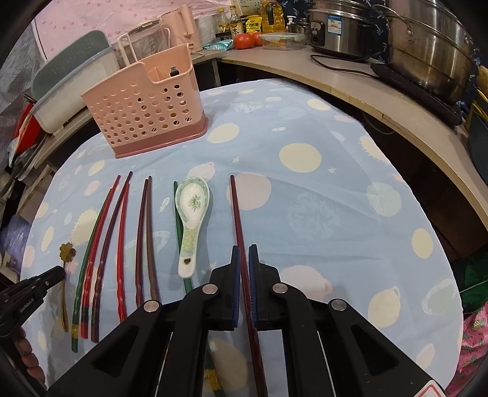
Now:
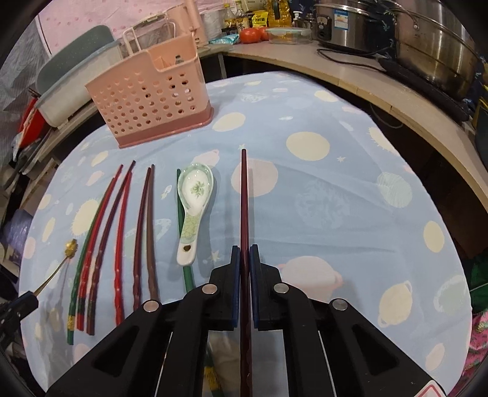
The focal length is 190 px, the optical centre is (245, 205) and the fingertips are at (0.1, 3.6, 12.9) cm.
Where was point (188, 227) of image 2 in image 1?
[187, 240]
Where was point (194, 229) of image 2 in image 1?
[193, 242]
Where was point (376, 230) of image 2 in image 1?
[365, 239]
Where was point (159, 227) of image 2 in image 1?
[158, 239]
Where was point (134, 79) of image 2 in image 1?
[130, 90]
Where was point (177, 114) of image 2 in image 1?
[173, 126]
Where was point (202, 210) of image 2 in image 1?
[199, 223]
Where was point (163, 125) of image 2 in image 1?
[158, 136]
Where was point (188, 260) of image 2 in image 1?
[189, 273]
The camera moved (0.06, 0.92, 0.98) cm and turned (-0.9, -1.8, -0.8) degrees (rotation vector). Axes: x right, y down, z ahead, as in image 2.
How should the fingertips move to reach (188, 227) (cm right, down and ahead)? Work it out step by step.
Same point in image 1: (187, 240)
Lens distortion: small
With the camera's turn undone = (187, 240) rotated by (0.9, 1.8, 0.8) degrees = (193, 236)
Disparity in y = 236 - 227 = 9 px, too small to triangulate
Estimated depth ≈ 14.2 cm
Right of the camera ≈ -4.4 cm
Down from the camera ≈ 1.7 cm
Offset = (right, down, depth) - fingertips = (-4.4, 1.7, 14.2) - (0.1, 3.6, 12.9) = (-4.5, -1.9, 1.3) cm
If I closed now, would that point be between the fingertips? no
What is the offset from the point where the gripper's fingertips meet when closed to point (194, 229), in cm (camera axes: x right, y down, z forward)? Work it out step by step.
Same point in image 1: (193, 242)
Lens distortion: small
With the camera's turn undone = (193, 242) rotated by (0.9, 1.8, 0.8) degrees = (199, 238)
Disparity in y = 238 - 229 = 9 px, too small to triangulate
Estimated depth ≈ 13.9 cm
Right of the camera ≈ -3.9 cm
Down from the camera ≈ 1.8 cm
Offset = (right, down, depth) - fingertips = (-3.9, 1.8, 13.9) - (0.1, 3.6, 12.9) = (-4.0, -1.8, 1.0) cm
If I closed now, would that point be between the fingertips? maybe
